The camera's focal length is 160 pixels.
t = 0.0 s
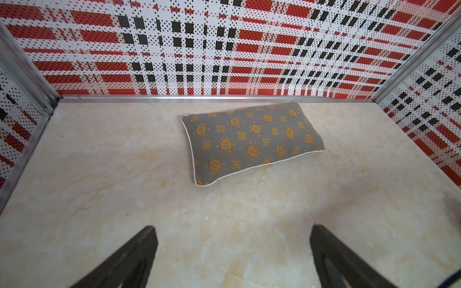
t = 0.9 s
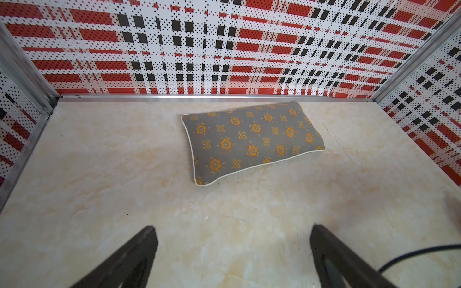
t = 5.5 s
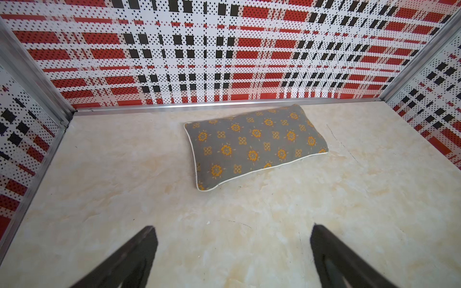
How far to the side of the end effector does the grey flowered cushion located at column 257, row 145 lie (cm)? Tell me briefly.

Should be 5.7 centimetres right.

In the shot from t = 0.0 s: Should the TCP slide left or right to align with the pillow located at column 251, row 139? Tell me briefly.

That's right.

